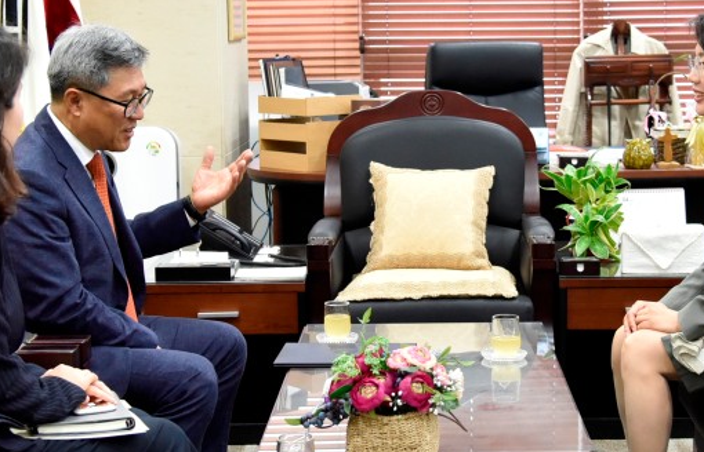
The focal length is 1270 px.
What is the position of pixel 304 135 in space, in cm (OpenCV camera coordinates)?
(-18, -35, 489)

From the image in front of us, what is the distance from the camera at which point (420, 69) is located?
7.96 metres

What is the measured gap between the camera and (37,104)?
170 inches

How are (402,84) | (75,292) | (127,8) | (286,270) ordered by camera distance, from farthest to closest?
(402,84) → (127,8) → (286,270) → (75,292)

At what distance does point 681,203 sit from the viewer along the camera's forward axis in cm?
439

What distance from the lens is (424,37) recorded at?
796 centimetres

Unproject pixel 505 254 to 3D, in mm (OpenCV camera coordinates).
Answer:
(526, 96, 4310)

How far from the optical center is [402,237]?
162 inches

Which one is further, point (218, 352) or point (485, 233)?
point (485, 233)

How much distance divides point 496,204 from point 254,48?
3842mm

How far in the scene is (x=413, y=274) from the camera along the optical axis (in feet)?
13.2

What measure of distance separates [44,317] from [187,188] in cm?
239

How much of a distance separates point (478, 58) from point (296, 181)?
1575 millimetres

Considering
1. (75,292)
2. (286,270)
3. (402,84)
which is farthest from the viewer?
(402,84)

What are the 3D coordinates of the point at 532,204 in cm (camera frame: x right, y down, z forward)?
(61, -7, 430)

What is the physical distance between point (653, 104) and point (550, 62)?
251 cm

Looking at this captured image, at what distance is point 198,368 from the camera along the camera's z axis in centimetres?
303

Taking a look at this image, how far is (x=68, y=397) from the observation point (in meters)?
2.35

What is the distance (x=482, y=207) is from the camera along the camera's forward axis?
4.22 m

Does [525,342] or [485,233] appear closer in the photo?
[525,342]

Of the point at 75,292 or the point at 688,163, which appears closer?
the point at 75,292

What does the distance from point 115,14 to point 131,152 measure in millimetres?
646

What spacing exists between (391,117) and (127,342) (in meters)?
1.74
